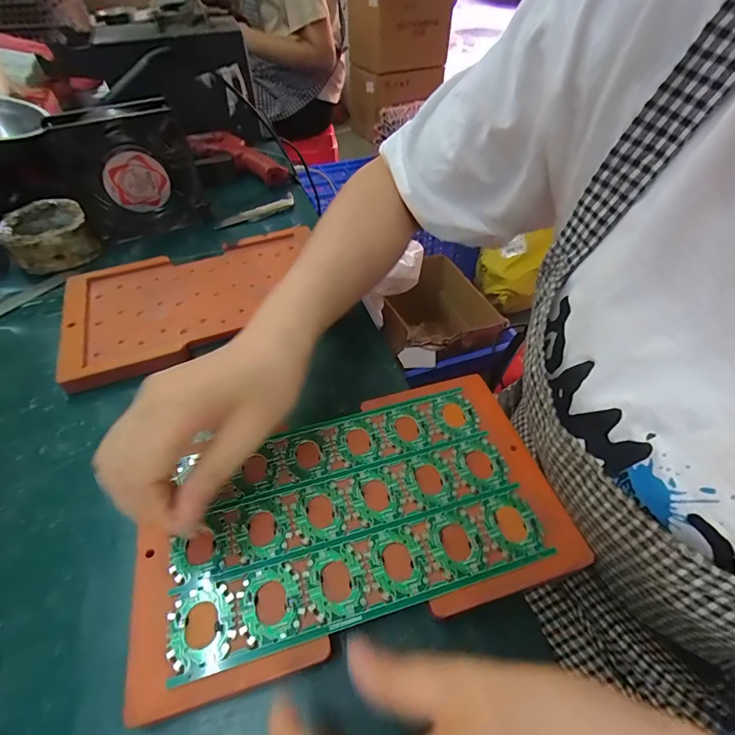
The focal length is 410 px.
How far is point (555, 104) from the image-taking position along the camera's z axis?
0.715 feet

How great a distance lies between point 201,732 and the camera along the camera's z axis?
0.19 meters

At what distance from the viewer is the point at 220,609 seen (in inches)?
8.14

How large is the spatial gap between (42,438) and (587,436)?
1.168 feet

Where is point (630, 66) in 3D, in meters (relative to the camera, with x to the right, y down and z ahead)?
(0.122, -0.140, 0.189)

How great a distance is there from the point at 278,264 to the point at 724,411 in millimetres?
363

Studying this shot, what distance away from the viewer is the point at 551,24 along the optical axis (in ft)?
0.69

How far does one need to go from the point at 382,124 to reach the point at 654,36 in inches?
50.08

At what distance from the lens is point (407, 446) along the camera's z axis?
26.9 centimetres

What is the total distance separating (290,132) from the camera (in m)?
1.30

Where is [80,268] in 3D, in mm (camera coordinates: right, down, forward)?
(-297, -103, 423)

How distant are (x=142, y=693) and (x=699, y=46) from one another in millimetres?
369

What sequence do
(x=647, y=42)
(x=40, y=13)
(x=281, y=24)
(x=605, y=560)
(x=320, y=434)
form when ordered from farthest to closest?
(x=281, y=24), (x=40, y=13), (x=320, y=434), (x=605, y=560), (x=647, y=42)

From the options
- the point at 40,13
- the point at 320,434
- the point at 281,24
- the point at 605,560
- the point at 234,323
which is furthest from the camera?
the point at 281,24

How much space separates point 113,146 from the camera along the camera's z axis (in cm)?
39.9

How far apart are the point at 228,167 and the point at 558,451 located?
1.736 feet

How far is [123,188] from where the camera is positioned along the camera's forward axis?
0.41 metres

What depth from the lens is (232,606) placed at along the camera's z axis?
0.21 m

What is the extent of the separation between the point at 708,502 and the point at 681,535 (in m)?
0.02

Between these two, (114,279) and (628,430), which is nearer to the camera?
(628,430)

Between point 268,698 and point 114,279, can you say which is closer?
point 268,698

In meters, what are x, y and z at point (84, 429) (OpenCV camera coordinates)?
(-0.206, 0.045, 0.298)

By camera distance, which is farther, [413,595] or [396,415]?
[396,415]
